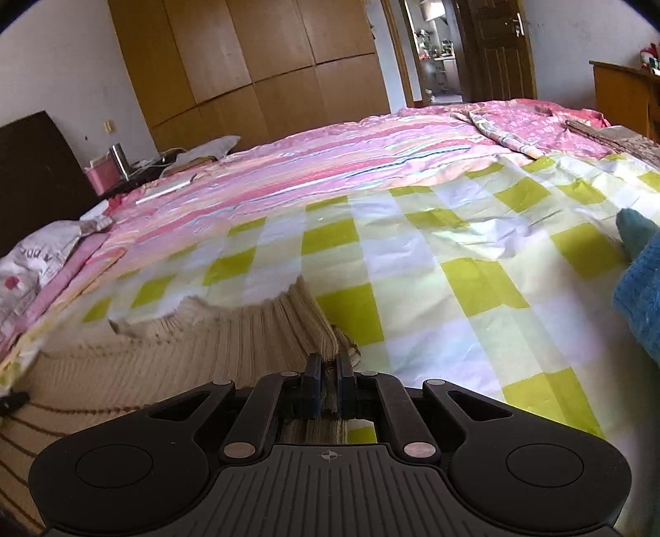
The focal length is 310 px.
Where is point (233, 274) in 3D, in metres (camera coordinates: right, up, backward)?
(-0.098, 0.012, -0.300)

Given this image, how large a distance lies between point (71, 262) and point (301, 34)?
1.83 metres

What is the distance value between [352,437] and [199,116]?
221.7 cm

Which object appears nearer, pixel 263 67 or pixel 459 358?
pixel 459 358

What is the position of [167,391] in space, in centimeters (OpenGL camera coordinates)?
(-10.3, -6.6, -16.7)

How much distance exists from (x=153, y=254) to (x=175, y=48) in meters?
1.94

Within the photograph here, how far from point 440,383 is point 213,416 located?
0.219 feet

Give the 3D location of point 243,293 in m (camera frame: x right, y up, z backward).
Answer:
(-0.077, -0.007, -0.263)

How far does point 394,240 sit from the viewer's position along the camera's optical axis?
0.890ft

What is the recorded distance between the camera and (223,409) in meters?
0.08

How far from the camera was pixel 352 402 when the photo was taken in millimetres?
95

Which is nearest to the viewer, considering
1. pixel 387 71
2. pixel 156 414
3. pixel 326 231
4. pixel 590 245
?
pixel 156 414

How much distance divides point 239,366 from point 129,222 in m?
0.77

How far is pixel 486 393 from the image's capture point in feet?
0.47

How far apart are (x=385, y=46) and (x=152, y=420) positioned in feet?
8.08

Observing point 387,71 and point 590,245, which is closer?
point 590,245

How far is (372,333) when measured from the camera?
0.650 ft

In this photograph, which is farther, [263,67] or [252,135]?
[252,135]

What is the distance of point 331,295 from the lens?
0.23 m

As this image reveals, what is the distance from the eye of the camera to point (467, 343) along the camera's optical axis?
17.0cm

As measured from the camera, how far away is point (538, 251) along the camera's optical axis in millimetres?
210

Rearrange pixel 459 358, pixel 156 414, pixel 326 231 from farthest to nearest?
pixel 326 231 → pixel 459 358 → pixel 156 414

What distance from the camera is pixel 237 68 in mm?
1567
